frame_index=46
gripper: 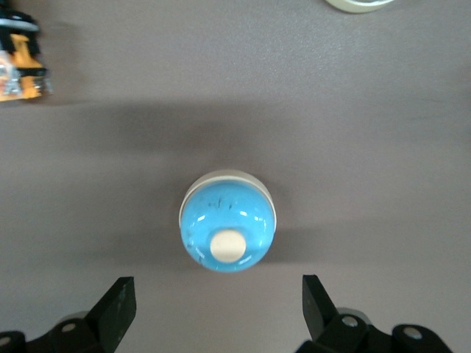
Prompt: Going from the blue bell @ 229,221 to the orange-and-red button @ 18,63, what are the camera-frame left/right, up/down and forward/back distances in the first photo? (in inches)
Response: 4.4 inches left, 3.4 inches up, 0.4 inches back

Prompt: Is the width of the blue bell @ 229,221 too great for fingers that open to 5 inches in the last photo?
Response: No

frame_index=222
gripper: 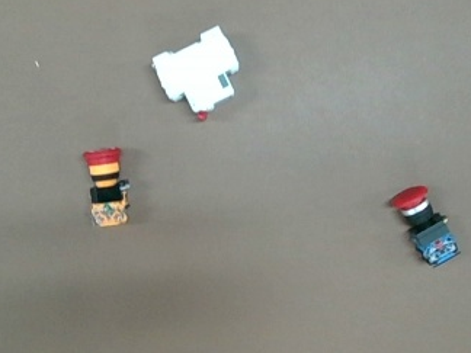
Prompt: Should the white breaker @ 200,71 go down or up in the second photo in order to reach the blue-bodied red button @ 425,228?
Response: Down

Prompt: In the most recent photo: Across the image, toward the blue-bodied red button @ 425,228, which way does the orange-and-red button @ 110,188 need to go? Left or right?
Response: Right

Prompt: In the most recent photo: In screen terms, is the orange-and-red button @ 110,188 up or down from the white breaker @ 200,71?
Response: Down

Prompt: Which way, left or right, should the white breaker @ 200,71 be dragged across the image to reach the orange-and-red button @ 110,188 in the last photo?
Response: Left

